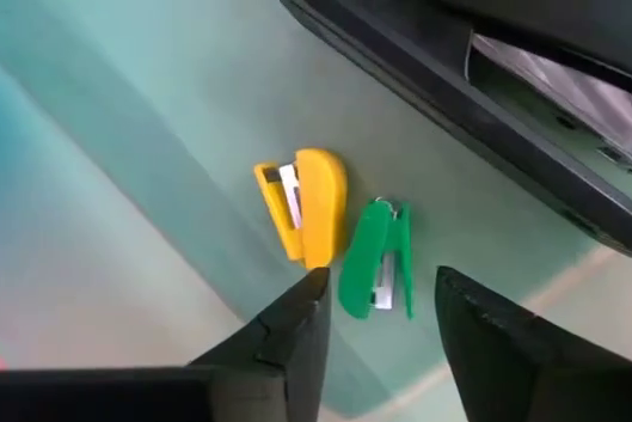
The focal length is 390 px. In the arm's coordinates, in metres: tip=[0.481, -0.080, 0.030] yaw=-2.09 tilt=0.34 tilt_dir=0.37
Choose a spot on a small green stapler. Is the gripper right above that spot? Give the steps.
Small green stapler: pixel (376, 274)
Spot straight below the gripper: (396, 264)
Error right in the image ≈ -0.007 m
Error up in the image ≈ -0.003 m
Image right, in the arm's axes = (cos(yaw), sin(yaw)) = (cos(-2.09), sin(-2.09)) = (-0.496, -0.868)
Image up, in the arm's axes = (-sin(yaw), cos(yaw)) = (0.868, -0.496)
Move = error right * image right + error up * image up = -0.007 * (-0.496, -0.868) + (-0.003) * (0.868, -0.496) = (0.001, 0.008) m
New position = tip + move = (0.481, -0.080) + (0.001, 0.008) = (0.482, -0.072) m
Distance to move = sqrt(0.001^2 + 0.008^2) = 0.008 m
Lined up (within 0.02 m)? 0.008 < 0.02, so yes
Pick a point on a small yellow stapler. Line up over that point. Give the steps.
Small yellow stapler: pixel (306, 221)
Spot straight below the gripper: (396, 264)
Error right in the image ≈ -0.029 m
Error up in the image ≈ 0.014 m
Image right, in the arm's axes = (cos(yaw), sin(yaw)) = (cos(-2.09), sin(-2.09)) = (-0.496, -0.868)
Image up, in the arm's axes = (-sin(yaw), cos(yaw)) = (0.868, -0.496)
Move = error right * image right + error up * image up = -0.029 * (-0.496, -0.868) + 0.014 * (0.868, -0.496) = (0.027, 0.018) m
New position = tip + move = (0.481, -0.080) + (0.027, 0.018) = (0.508, -0.062) m
Distance to move = sqrt(0.027^2 + 0.018^2) = 0.032 m
Lined up to begin with (within 0.02 m)? 0.032 >= 0.02, so no
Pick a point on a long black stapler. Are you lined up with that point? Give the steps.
Long black stapler: pixel (535, 144)
Spot straight below the gripper: (396, 264)
Error right in the image ≈ 0.036 m
Error up in the image ≈ 0.038 m
Image right, in the arm's axes = (cos(yaw), sin(yaw)) = (cos(-2.09), sin(-2.09)) = (-0.496, -0.868)
Image up, in the arm's axes = (-sin(yaw), cos(yaw)) = (0.868, -0.496)
Move = error right * image right + error up * image up = 0.036 * (-0.496, -0.868) + 0.038 * (0.868, -0.496) = (0.015, -0.050) m
New position = tip + move = (0.481, -0.080) + (0.015, -0.050) = (0.496, -0.130) m
Distance to move = sqrt(0.015^2 + (-0.050)^2) = 0.052 m
Lined up (within 0.02 m)? 0.052 >= 0.02, so no
